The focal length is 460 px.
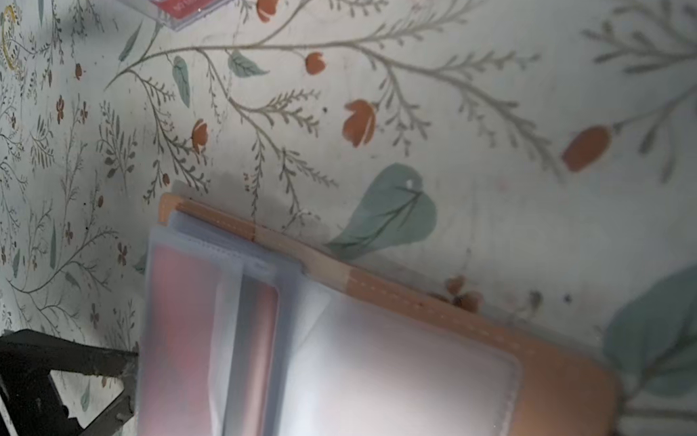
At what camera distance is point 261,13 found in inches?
6.01

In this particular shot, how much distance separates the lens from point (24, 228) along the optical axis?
339 millimetres

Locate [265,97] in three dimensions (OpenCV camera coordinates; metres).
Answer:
(-0.029, -0.037, 0.151)

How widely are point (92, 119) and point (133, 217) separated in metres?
0.075

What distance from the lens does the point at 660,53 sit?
9.1 centimetres

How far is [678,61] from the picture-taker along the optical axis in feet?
0.293

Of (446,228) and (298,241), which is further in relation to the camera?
(298,241)

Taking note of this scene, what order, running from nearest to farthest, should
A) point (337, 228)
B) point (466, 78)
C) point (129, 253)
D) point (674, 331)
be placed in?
point (674, 331) → point (466, 78) → point (337, 228) → point (129, 253)

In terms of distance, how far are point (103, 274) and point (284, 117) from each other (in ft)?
0.523

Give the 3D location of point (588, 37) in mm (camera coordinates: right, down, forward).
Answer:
(42, -30, 97)

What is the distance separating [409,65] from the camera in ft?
0.391

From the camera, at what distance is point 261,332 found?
128 millimetres

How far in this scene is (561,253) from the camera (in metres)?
0.098

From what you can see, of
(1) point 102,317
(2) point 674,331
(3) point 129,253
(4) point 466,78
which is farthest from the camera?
(1) point 102,317

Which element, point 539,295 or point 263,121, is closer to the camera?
point 539,295

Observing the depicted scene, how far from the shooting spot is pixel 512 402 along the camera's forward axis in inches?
3.92

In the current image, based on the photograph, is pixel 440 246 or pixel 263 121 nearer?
pixel 440 246

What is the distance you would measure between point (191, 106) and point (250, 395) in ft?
0.360

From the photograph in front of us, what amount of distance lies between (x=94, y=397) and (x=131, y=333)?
7.0cm

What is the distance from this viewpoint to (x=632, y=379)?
91 mm

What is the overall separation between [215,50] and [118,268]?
0.124m

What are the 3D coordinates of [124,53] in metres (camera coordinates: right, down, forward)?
(-0.114, -0.078, 0.218)

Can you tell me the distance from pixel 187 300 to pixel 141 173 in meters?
0.089
